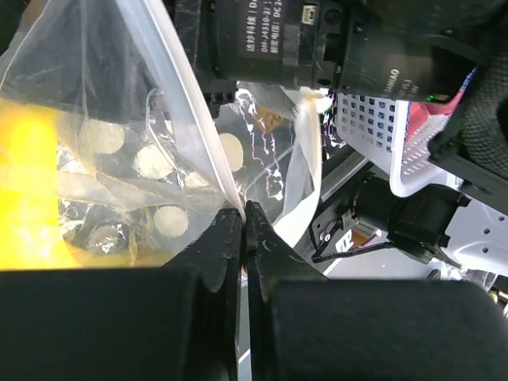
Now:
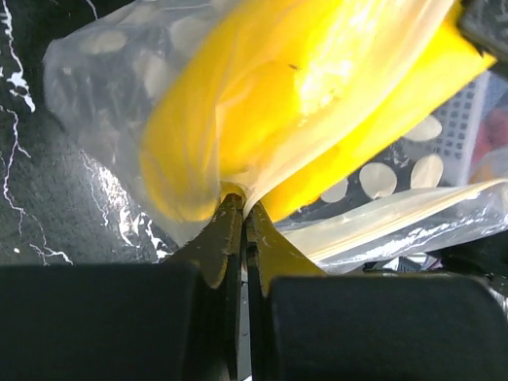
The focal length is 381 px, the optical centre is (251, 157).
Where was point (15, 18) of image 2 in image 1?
out of view
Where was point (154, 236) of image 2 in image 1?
hidden
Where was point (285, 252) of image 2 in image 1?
on the gripper
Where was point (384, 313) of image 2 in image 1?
on the gripper
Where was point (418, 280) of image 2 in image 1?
on the gripper
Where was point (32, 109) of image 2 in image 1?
out of view
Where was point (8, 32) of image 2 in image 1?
out of view
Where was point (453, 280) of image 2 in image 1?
on the gripper
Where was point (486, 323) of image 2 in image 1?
on the gripper
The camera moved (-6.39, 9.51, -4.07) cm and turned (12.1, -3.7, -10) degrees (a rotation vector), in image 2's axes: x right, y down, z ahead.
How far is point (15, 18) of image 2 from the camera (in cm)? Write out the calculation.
Same point in image 1: out of view, so can't triangulate
Depth by eye ≈ 23.6 cm
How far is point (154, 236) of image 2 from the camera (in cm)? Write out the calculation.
Same point in image 1: hidden, so can't triangulate
Depth by eye ≈ 32.4 cm
